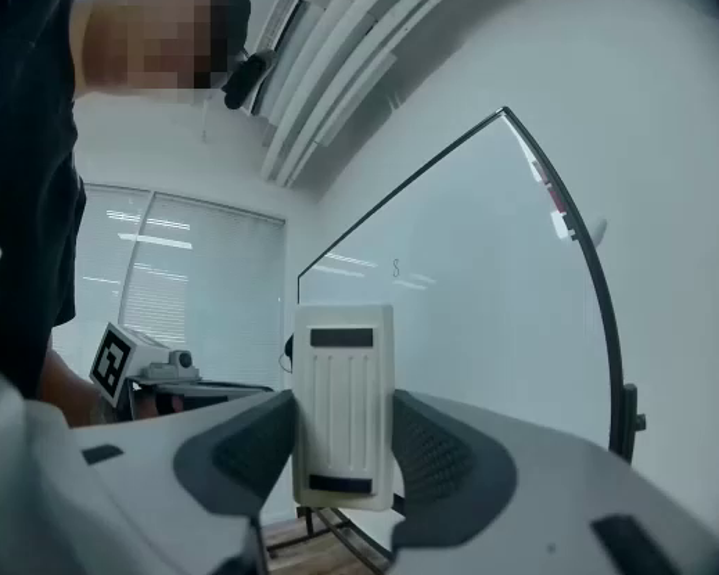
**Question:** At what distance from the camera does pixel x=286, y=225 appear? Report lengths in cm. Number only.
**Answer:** 171.9

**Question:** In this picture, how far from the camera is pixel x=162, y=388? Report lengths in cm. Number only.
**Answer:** 13.0

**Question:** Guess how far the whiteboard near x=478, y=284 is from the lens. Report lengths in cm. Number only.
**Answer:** 39.6

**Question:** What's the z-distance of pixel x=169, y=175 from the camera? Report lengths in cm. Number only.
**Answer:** 121.8

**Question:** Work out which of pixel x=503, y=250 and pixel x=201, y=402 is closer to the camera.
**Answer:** pixel x=201, y=402

